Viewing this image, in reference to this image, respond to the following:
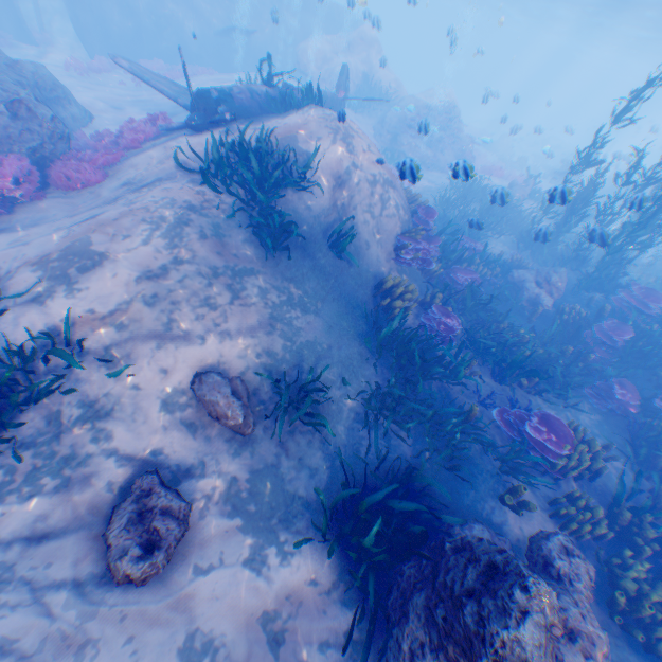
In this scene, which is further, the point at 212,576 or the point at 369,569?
the point at 369,569

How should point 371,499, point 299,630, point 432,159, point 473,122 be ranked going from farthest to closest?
point 473,122
point 432,159
point 371,499
point 299,630

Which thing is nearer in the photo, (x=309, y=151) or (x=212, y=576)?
(x=212, y=576)

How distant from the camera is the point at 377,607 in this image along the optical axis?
14.7 feet

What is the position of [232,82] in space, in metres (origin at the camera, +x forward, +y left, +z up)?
(17.42, 5.03, 12.73)

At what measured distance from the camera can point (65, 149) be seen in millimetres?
9399

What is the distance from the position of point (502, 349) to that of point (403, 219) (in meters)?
4.75

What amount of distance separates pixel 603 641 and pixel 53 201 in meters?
13.3

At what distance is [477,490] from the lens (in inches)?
259

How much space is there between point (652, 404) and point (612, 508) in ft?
15.6

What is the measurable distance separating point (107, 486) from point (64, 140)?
32.0 feet

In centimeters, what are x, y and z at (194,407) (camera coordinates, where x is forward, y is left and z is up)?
(568, 229, -128)

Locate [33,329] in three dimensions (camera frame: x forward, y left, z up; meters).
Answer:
(5.45, 4.79, 0.02)

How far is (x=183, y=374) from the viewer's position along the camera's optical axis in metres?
5.71

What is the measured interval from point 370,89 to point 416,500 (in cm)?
2835

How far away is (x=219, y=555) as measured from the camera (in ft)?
15.1

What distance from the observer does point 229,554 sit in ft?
15.2

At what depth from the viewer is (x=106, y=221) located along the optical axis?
686 cm

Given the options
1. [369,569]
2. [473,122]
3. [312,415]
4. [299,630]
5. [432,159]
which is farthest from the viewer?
[473,122]

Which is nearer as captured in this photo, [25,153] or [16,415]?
[16,415]

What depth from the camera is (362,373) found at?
7.55 m

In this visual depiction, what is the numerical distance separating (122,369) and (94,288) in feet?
5.15

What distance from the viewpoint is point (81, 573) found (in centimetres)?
392
